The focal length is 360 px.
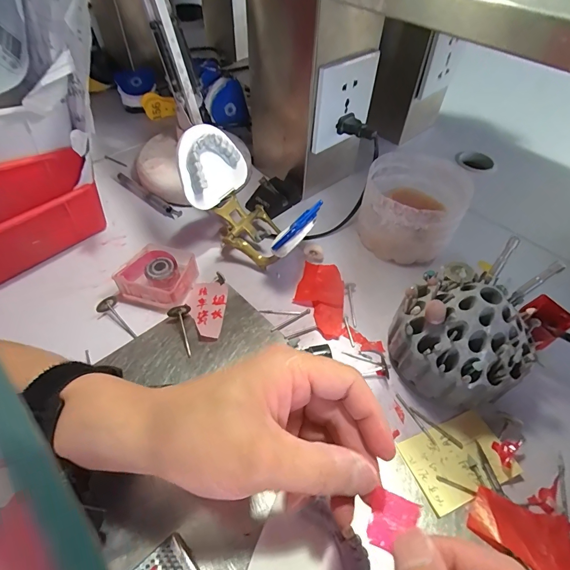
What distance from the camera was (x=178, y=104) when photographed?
394 millimetres

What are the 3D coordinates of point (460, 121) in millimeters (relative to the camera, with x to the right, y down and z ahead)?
(282, -263, 570)

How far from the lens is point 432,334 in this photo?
26.7cm

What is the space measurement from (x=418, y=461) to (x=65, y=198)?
14.56 inches

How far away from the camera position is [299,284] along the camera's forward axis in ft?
1.179

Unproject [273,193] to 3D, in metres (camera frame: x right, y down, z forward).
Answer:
(-0.013, -0.110, 0.426)

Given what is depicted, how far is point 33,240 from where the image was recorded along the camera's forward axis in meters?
0.329

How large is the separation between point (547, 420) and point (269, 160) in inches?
15.93

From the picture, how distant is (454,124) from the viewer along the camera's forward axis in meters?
0.566

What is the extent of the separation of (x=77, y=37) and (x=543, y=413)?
471mm

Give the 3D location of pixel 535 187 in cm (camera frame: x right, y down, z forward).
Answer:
(34.2, -13.3, 48.6)

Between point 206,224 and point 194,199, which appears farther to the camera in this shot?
point 206,224

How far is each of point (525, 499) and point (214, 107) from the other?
52.7cm

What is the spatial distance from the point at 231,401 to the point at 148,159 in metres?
0.369

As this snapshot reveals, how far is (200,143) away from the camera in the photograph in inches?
12.57

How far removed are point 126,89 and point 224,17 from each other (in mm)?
232

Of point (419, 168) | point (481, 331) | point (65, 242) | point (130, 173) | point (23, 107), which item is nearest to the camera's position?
point (481, 331)

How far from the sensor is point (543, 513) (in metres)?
0.245

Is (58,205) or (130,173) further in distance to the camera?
(130,173)

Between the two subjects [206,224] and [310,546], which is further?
[206,224]

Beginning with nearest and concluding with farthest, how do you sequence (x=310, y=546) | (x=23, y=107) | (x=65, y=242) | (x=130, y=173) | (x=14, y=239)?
(x=310, y=546) < (x=23, y=107) < (x=14, y=239) < (x=65, y=242) < (x=130, y=173)

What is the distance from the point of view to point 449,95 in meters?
0.543

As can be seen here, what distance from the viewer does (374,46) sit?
36.0cm
